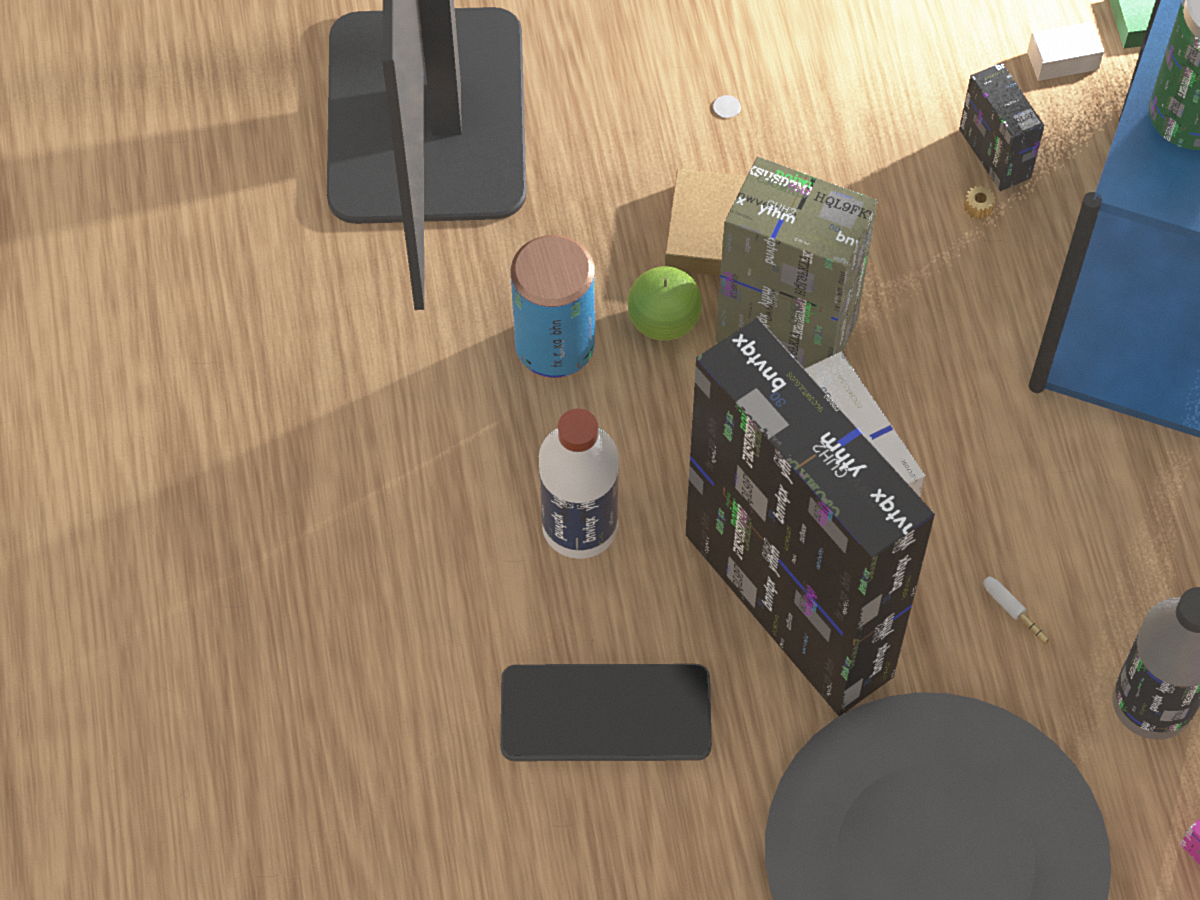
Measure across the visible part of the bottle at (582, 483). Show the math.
Real size ≈ 5.8 cm
Edge pixels: (540, 483), (617, 483)
Size in pixels = 617 - 540 = 77 px
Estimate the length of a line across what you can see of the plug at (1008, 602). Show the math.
Real size ≈ 6.8 cm
Edge pixels: (985, 579), (1047, 641)
Size in pixels = sqrt((1047 - 985)^2 + (641 - 579)^2) = 88 px
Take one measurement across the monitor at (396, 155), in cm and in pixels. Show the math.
Real size ≈ 16.9 cm
Edge pixels: (327, 155), (524, 155)
Size in pixels = 524 - 327 = 197 px
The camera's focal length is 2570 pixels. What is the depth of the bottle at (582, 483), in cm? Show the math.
Depth = focal length * real size / size in pixels = 2570 * 5.8 / 77 = 193.6 cm
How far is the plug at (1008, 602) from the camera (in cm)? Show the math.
Depth = focal length * real size / size in pixels = 2570 * 6.8 / 88 = 198.6 cm
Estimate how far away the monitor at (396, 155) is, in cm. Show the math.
Depth = focal length * real size / size in pixels = 2570 * 16.9 / 197 = 220.5 cm
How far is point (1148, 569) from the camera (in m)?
2.033
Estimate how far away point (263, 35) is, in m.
2.279
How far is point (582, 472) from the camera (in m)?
1.927
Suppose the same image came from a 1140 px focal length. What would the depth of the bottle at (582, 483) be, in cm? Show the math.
Depth = focal length * real size / size in pixels = 1140 * 5.8 / 77 = 85.9 cm
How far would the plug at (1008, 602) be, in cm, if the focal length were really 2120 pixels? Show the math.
Depth = focal length * real size / size in pixels = 2120 * 6.8 / 88 = 163.8 cm
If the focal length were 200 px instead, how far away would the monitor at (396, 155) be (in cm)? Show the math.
Depth = focal length * real size / size in pixels = 200 * 16.9 / 197 = 17.2 cm
